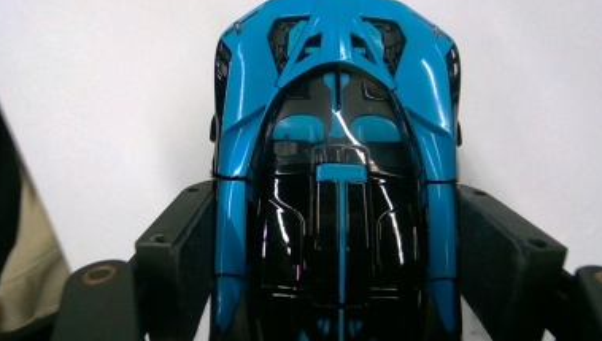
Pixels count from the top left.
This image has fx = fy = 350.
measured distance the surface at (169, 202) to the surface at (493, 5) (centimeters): 17
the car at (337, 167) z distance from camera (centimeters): 8
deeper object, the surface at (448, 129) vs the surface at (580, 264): surface at (580, 264)
